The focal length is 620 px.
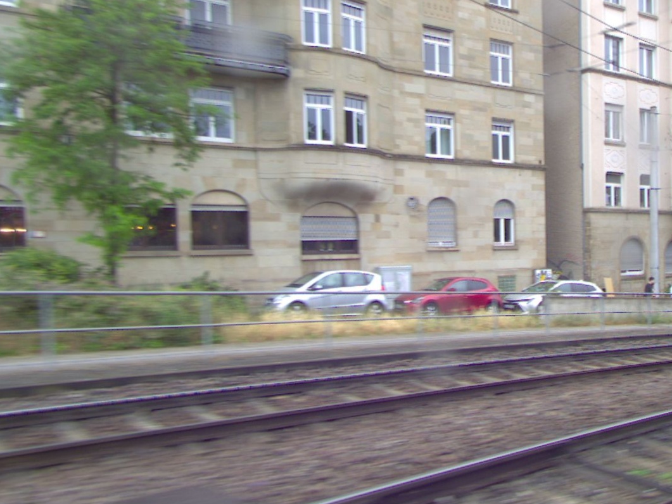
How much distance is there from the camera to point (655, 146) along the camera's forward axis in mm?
31566

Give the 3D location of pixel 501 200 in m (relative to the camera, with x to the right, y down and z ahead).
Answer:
(7.44, -2.24, 27.43)

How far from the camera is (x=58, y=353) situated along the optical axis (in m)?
10.2

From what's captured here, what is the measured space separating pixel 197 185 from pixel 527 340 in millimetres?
13364

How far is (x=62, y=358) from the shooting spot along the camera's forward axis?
10.1 meters

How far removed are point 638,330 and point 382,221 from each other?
12.0 m

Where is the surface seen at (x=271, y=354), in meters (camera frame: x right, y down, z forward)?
(-0.99, 1.57, 10.10)

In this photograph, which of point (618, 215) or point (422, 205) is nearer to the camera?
point (422, 205)

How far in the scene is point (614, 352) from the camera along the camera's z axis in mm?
12321

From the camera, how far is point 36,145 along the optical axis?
1624cm

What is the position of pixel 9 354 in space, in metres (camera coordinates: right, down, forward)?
(-4.73, 1.46, 9.95)

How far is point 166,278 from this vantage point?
21453 millimetres

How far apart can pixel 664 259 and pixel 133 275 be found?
26.7m

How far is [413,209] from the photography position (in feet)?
83.2

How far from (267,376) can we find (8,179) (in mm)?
11513

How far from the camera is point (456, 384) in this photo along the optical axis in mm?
9078

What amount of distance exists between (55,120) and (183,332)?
9.19 metres

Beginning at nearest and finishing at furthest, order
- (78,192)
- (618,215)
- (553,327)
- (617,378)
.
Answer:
(617,378)
(553,327)
(78,192)
(618,215)

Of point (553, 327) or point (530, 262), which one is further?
point (530, 262)

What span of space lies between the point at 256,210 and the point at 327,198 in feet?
9.02

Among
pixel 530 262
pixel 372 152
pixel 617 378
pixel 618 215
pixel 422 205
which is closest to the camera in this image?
pixel 617 378

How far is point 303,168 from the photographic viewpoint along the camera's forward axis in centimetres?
2254

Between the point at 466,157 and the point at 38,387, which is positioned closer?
the point at 38,387
